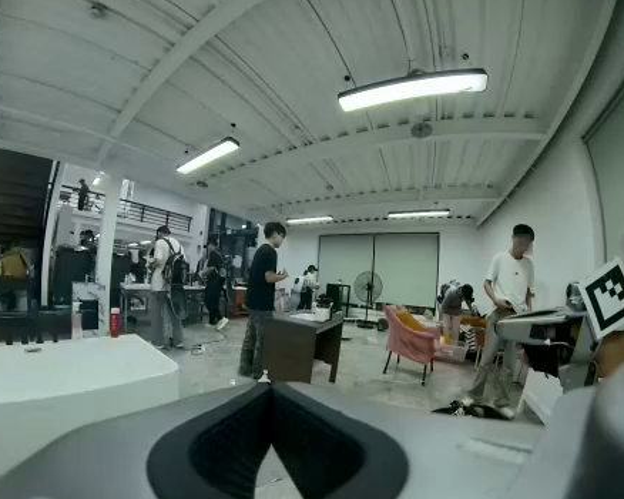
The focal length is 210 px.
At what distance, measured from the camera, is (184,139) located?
8.210ft

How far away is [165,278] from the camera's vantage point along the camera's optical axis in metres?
2.294

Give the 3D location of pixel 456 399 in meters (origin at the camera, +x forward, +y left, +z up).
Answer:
(1.768, -1.581, -1.479)

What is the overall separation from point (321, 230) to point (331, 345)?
155.03 inches

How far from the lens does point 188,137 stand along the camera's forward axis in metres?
2.495

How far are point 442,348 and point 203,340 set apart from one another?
12.600 feet

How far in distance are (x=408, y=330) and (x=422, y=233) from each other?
3.675m

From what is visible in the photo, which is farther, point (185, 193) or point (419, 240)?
point (419, 240)

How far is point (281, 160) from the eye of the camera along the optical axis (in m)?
3.052

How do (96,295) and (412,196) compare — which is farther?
(412,196)

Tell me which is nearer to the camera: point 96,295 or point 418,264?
point 96,295

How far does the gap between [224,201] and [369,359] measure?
14.323 feet

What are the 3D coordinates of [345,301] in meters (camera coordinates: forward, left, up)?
(5.718, -0.923, -1.383)

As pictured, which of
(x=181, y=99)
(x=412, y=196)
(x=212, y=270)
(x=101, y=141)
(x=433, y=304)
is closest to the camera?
(x=181, y=99)

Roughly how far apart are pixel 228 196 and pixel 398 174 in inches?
137.40

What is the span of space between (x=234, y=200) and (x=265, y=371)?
13.859 ft

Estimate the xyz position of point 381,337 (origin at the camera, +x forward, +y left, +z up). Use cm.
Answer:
(447.6, -156.8, -187.9)

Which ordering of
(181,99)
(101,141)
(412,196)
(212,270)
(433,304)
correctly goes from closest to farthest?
(181,99) → (101,141) → (212,270) → (412,196) → (433,304)

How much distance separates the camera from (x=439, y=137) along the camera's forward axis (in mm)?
2229

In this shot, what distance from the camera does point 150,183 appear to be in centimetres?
317.6

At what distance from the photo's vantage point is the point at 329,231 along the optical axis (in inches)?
226.02

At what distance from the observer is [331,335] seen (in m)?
2.197

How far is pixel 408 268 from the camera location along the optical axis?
542.7 cm
